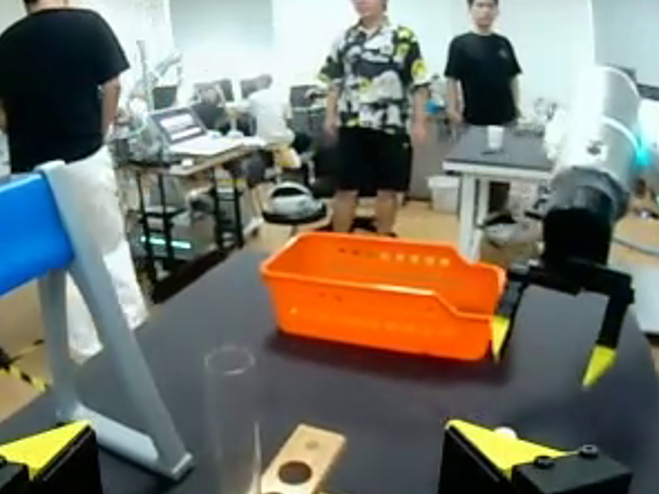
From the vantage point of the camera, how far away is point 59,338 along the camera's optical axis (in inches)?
14.70

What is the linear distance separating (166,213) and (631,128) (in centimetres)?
207.1

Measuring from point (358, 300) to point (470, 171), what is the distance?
1322 millimetres

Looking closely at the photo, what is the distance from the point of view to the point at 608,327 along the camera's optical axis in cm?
37.1

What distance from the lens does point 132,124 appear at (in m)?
2.245

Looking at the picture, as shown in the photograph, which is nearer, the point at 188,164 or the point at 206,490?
the point at 206,490

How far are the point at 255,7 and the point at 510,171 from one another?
15.734 ft

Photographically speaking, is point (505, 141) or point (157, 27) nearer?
point (505, 141)

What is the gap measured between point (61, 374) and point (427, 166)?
3.739 m

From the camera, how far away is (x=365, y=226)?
2982 mm

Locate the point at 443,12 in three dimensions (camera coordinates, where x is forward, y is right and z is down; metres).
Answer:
(4.623, 1.305, -2.528)

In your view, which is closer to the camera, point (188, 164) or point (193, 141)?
point (188, 164)

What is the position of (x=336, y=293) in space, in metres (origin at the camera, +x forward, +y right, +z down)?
(0.545, 0.008, 0.054)

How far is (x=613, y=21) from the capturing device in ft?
13.342

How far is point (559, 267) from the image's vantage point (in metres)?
0.425

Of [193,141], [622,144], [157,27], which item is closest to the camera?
[622,144]

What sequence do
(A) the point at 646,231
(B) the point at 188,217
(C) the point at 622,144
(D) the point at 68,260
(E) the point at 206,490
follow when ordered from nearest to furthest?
(D) the point at 68,260, (E) the point at 206,490, (C) the point at 622,144, (B) the point at 188,217, (A) the point at 646,231

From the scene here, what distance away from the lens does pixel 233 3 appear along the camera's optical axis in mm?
5392

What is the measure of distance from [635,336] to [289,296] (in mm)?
479

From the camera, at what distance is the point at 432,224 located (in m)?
3.375

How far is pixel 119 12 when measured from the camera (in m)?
5.119

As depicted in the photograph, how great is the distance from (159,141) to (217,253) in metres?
0.844

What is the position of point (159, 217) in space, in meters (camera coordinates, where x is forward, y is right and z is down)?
(2.440, -0.910, -0.159)
